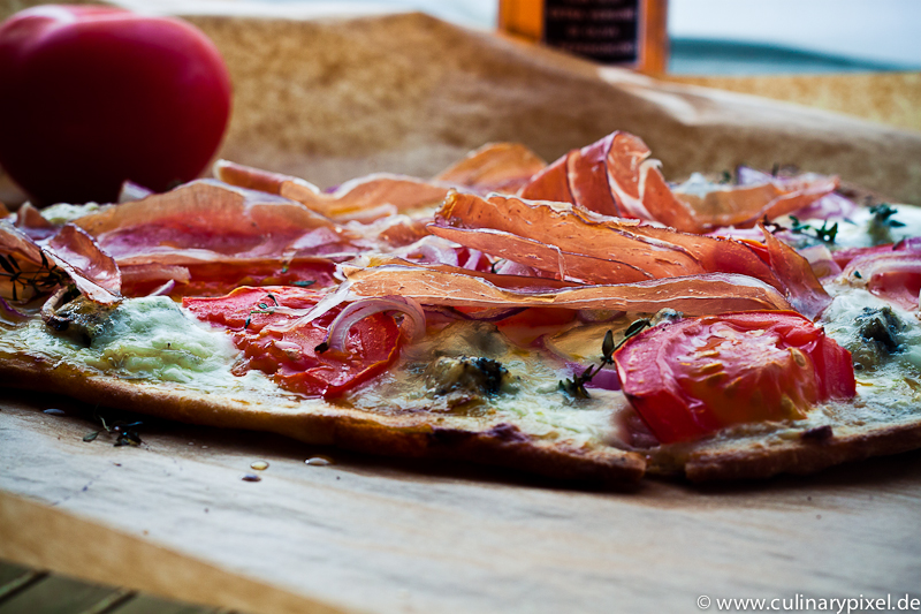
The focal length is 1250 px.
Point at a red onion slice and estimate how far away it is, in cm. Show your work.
Position in the image: (371, 309)
Edge pixels: (329, 327), (424, 311)
Span in pixels = √((424 − 329)² + (327 − 311)²) = 96 px
Actual span ≈ 2.4 cm
Depth = focal length × actual span / span in pixels = 1250 × 2.4 / 96 = 31.2 cm
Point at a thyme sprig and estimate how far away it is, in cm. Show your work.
Position in the image: (606, 359)
Edge pixels: (568, 394), (645, 318)
Span in pixels = √((645 − 568)² + (394 − 318)²) = 108 px
Actual span ≈ 2.5 cm
Depth = focal length × actual span / span in pixels = 1250 × 2.5 / 108 = 28.9 cm
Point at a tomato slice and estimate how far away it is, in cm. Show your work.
Position in the image: (731, 371)
Edge pixels: (623, 383), (849, 359)
Span in pixels = √((849 − 623)² + (383 − 359)²) = 227 px
Actual span ≈ 5.1 cm
Depth = focal length × actual span / span in pixels = 1250 × 5.1 / 227 = 28.1 cm
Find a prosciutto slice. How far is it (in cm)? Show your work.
Position in the image: (571, 295)
Edge pixels: (347, 278), (789, 305)
Span in pixels = √((789 − 347)² + (305 − 278)²) = 443 px
Actual span ≈ 10.9 cm
Depth = focal length × actual span / span in pixels = 1250 × 10.9 / 443 = 30.8 cm
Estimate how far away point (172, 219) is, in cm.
39.1
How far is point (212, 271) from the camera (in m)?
0.374
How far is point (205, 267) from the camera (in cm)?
37.5
